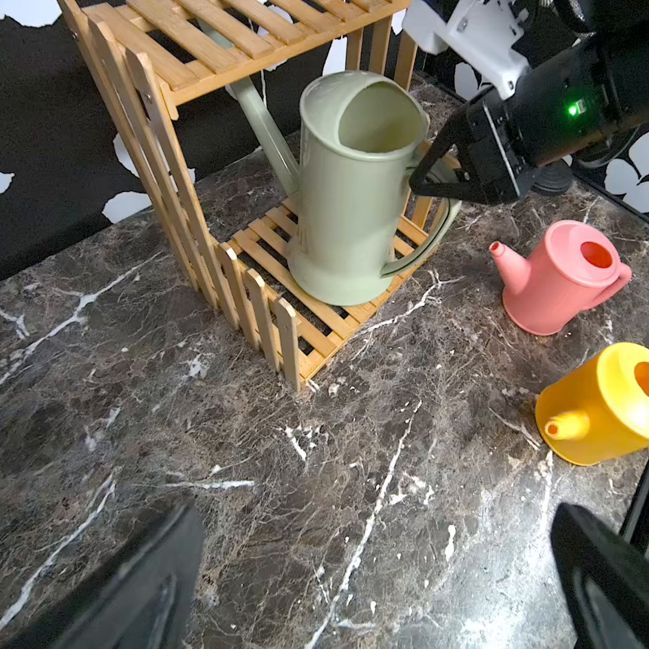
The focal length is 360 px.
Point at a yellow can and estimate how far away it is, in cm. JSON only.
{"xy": [617, 409], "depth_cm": 34.0}
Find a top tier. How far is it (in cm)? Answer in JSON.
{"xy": [220, 66], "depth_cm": 24.0}
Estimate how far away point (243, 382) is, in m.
0.42
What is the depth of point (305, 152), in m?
0.32
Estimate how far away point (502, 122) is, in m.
0.24
